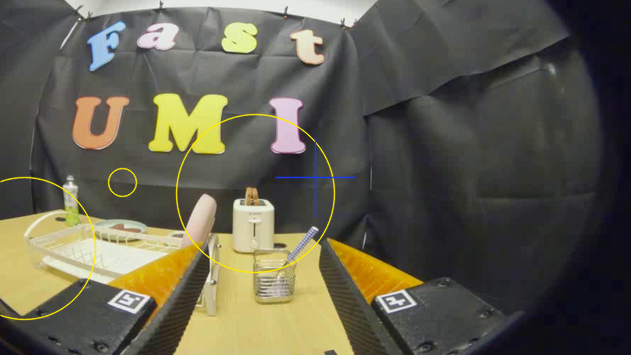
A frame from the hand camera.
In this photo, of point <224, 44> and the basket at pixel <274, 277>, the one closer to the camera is the basket at pixel <274, 277>.
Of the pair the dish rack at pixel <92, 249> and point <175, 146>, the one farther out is point <175, 146>.
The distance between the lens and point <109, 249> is 38 centimeters.
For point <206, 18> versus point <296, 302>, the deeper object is point <206, 18>.
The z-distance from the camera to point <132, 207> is 75 centimeters.
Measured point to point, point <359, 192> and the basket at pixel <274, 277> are 81 centimeters apart.
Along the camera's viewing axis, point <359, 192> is 111 centimeters out.
